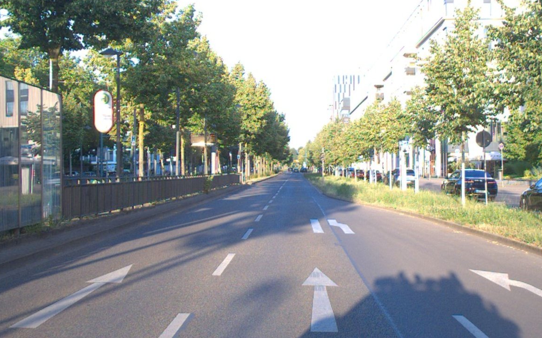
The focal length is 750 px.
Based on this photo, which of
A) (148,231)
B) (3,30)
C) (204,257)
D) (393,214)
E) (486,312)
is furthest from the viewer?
(393,214)

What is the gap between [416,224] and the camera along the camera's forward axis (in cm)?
2278

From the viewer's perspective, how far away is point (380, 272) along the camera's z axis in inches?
459

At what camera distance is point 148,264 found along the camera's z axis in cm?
1235

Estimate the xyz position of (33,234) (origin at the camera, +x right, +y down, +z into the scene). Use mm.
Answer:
(-4407, 1155, 14232)

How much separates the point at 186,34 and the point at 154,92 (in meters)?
3.24

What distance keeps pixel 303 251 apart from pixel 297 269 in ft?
8.76

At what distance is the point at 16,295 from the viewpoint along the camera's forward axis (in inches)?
372

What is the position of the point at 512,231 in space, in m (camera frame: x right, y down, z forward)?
(5.79, 1.44, 17.88)

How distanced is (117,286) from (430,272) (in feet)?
16.0

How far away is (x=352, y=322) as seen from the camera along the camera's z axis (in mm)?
7821

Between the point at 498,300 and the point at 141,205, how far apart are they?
16.6 metres

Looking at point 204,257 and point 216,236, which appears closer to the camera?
point 204,257

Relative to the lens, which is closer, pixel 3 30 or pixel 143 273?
pixel 143 273

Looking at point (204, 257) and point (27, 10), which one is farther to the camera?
point (27, 10)

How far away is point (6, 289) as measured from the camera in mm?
9887

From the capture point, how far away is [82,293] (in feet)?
31.1

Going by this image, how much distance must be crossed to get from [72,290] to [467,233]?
41.7 feet

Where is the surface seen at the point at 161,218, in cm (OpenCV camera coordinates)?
(-340, 148, 2364)

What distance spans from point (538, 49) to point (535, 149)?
40.7 metres

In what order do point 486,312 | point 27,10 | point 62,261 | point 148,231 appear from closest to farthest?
1. point 486,312
2. point 62,261
3. point 27,10
4. point 148,231

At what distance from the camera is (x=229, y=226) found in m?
21.2

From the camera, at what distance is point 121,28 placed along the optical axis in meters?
17.0
